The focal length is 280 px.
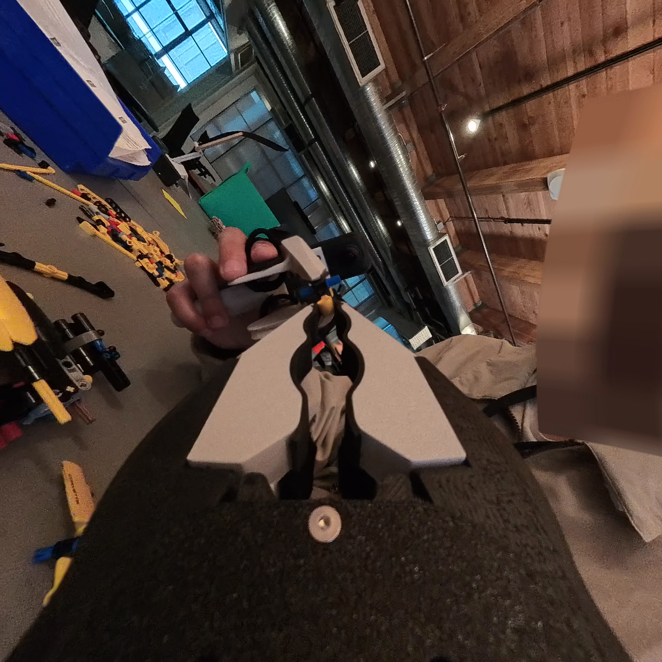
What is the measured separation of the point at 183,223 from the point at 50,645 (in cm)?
92.2

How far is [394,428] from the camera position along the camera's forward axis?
0.234ft

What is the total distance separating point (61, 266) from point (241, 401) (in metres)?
0.30

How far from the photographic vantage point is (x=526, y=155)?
9.235 ft

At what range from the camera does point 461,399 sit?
8.0 cm

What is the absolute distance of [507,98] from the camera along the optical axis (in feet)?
8.60

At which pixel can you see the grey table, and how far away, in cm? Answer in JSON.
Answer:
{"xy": [150, 340], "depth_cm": 30.6}

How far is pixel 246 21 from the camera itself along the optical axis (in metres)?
4.83

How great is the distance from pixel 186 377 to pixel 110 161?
13.56 inches

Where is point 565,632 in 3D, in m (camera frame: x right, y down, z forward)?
(0.033, 0.042, 0.039)

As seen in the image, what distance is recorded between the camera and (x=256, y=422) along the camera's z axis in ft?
0.24

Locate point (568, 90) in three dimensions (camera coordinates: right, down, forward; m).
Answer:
(1.875, -1.897, 2.191)

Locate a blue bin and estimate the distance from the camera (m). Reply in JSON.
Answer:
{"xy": [53, 100], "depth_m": 0.341}

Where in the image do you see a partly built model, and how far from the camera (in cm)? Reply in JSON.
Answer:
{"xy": [43, 369], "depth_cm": 13.7}

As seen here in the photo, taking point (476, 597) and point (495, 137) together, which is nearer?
point (476, 597)

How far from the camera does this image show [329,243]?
11.35 inches

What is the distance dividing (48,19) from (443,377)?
2.433 ft

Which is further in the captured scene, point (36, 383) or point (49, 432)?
point (49, 432)

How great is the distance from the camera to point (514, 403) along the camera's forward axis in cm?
32.0

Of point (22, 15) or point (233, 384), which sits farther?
point (22, 15)
